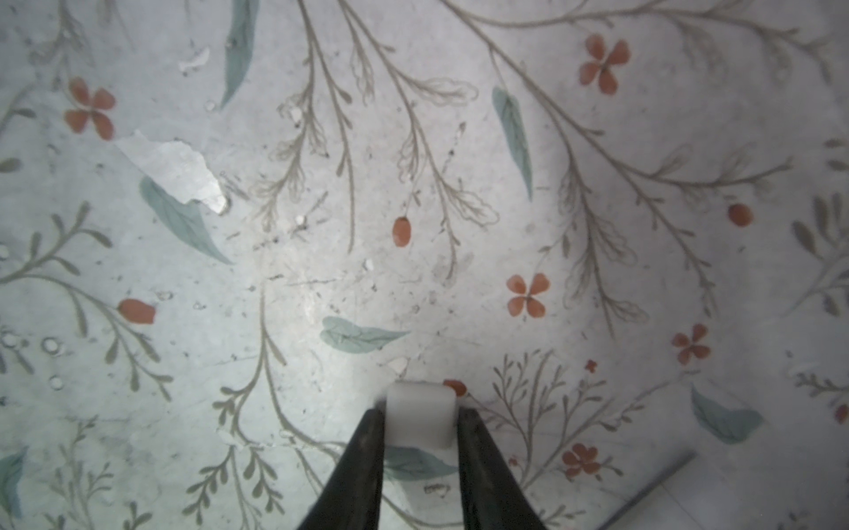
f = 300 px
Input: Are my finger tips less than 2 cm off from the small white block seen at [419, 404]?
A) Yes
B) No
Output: A) Yes
